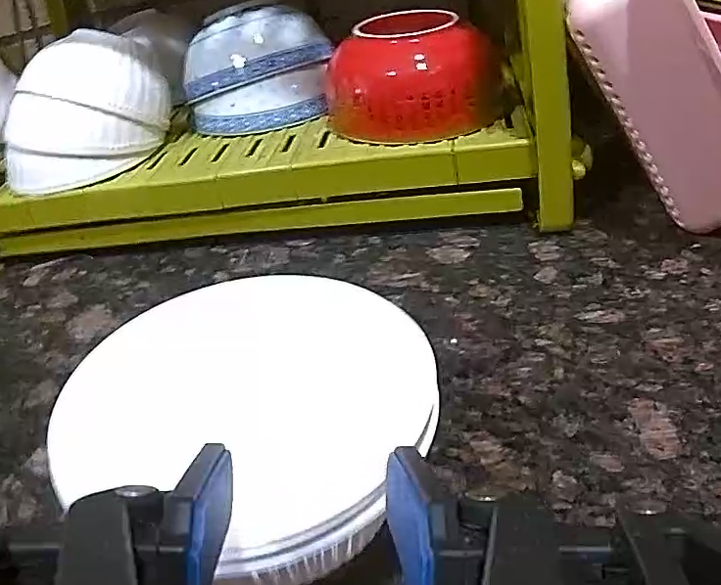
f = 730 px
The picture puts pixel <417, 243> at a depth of 17.6 in.
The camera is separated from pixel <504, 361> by 13.4 in.
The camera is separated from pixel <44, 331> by 16.6 in.
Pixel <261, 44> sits 19.4 in from the camera.
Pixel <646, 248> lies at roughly 15.8 in from the camera.
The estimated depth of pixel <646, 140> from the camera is 14.8 in.
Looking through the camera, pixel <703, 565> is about 3.0 in away.
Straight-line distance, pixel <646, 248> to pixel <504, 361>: 5.1 in.
